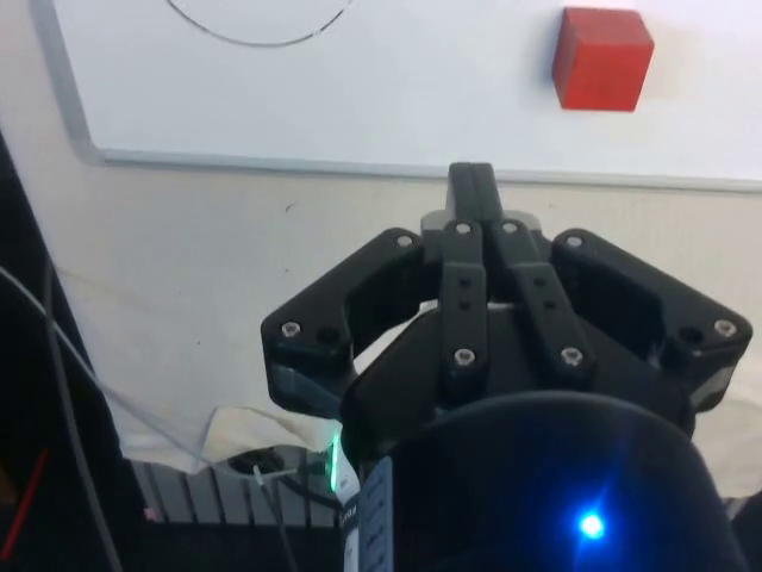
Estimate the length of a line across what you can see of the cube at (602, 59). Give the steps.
True size ≈ 6.3 cm
Edge pixels: (555, 57), (649, 62)
Apparent size = sqrt((649 - 555)^2 + (62 - 57)^2) = 94 px
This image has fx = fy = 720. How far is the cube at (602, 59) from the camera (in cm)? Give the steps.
Distance = focal length * true size / apparent size = 720 * 6.3 / 94 = 48.3 cm
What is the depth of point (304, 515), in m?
1.02
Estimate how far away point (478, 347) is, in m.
0.15
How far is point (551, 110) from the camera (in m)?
0.55
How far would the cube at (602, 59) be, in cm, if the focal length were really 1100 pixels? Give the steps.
Distance = focal length * true size / apparent size = 1100 * 6.3 / 94 = 73.7 cm
